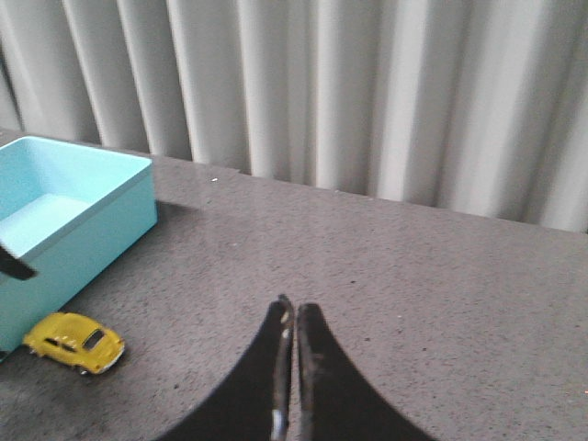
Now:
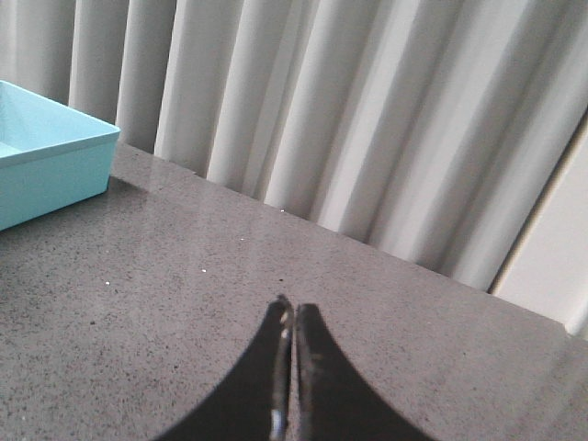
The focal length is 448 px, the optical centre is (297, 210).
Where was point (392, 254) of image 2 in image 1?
[468, 213]
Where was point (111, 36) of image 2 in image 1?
[118, 52]
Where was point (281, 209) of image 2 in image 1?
[336, 190]
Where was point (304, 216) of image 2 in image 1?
[361, 191]
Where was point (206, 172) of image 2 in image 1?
[250, 167]
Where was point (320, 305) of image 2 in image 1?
[400, 303]
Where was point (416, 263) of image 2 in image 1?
[497, 216]
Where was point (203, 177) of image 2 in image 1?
[248, 174]
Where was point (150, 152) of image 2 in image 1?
[189, 159]
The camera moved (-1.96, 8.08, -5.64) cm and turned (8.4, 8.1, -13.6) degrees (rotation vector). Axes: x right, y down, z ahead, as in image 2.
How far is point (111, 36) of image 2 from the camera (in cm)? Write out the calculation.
Match in image 1: (118, 52)
Lens distortion: small
Corrected for the turn = (118, 52) rotated by (-8.4, -8.1, 13.6) degrees = (87, 70)
Shift in y = 70 − 36 = 34 px
Pixels from centre = 70 − 210 = -140 px
Depth = (focal length × move down − pixels from centre × move ahead) / shift = (448 × 8.08 − (-140) × (-5.64)) / 34 = (3619.84 − 789.6) / 34 = 2830.24 / 34 = 83.2 cm
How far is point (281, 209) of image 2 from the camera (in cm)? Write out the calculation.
Match in image 1: (336, 190)
Lens distortion: small
Corrected for the turn = (336, 190) rotated by (-8.4, -8.1, 13.6) degrees = (269, 258)
Shift in y = 258 − 209 = 49 px
Pixels from centre = 258 − 210 = 48 px
Depth = (focal length × move down − pixels from centre × move ahead) / shift = (448 × 8.08 − 48 × (-5.64)) / 49 = (3619.84 − (-270.72)) / 49 = 3890.56 / 49 = 79.4 cm
